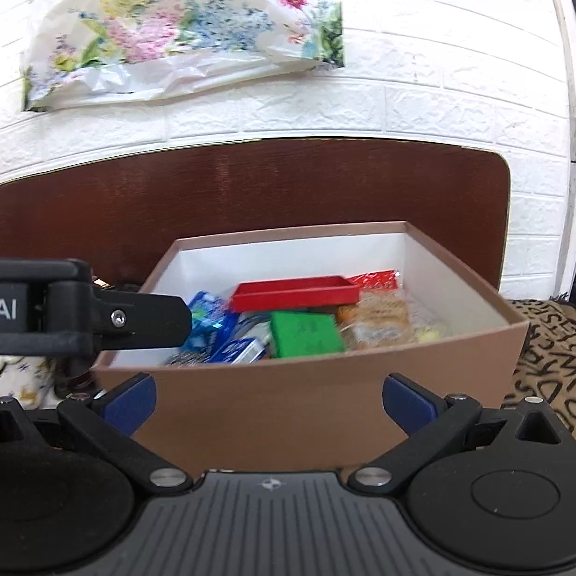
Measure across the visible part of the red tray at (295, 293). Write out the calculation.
Physical size ≈ 13.6 cm
Opposite edges: (230, 298), (359, 289)
Size in the image = √((359 - 230)² + (298 - 289)²) = 129 px
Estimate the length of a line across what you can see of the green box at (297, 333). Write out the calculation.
Physical size ≈ 6.4 cm
Opposite edges: (270, 335), (339, 330)
Size in the image = √((339 - 270)² + (335 - 330)²) = 69 px
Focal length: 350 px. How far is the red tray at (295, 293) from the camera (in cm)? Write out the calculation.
Depth = focal length × physical size / size in the image = 350 × 13.6 / 129 = 36.9 cm
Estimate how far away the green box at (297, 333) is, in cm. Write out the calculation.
Depth = focal length × physical size / size in the image = 350 × 6.4 / 69 = 32.5 cm
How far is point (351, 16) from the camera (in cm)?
35.8
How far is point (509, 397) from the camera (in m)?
0.280
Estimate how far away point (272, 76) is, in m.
0.395
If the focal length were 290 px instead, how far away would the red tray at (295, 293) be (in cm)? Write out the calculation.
Depth = focal length × physical size / size in the image = 290 × 13.6 / 129 = 30.6 cm
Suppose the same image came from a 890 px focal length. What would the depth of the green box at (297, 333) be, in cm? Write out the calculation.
Depth = focal length × physical size / size in the image = 890 × 6.4 / 69 = 82.6 cm
